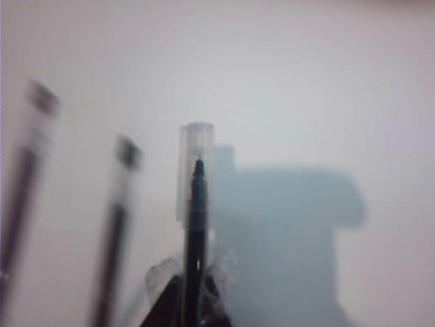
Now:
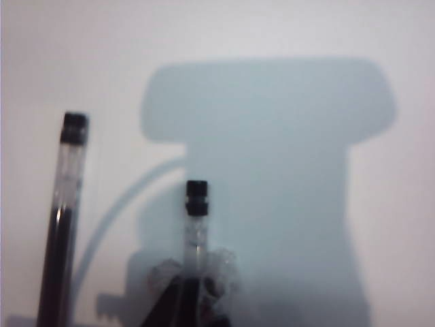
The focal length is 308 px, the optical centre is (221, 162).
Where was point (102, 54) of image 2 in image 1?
[83, 71]
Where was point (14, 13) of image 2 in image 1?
[35, 45]
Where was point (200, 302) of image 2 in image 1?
on the gripper
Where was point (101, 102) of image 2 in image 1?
[76, 97]
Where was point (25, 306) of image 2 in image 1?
out of view
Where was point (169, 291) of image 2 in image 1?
on the gripper
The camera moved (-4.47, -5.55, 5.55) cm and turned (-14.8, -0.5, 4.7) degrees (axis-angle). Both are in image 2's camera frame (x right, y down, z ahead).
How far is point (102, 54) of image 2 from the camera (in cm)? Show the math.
Same point in image 1: (83, 71)
Lens distortion: small
Without the rotation = (83, 71) rotated by (14.8, 0.5, -4.7) degrees = (59, -11)
Shift in y = -11 - 54 = -65 px
Pixels from centre = -11 - 162 = -173 px
Depth = (focal length * move down - pixels from centre * move ahead) / shift = (308 * (-5.55) - (-173) * 5.55) / (-65) = (-1709.4 - (-960.15)) / (-65) = -749.25 / (-65) = 11.5 cm
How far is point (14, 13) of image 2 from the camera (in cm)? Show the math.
Same point in image 1: (35, 45)
Lens distortion: small
Without the rotation = (35, 45) rotated by (14.8, 0.5, -4.7) degrees = (-1, -38)
Shift in y = -38 - 13 = -51 px
Pixels from centre = -38 - 162 = -200 px
Depth = (focal length * move down - pixels from centre * move ahead) / shift = (308 * (-5.55) - (-200) * 5.55) / (-51) = (-1709.4 - (-1110)) / (-51) = -599.4 / (-51) = 11.8 cm
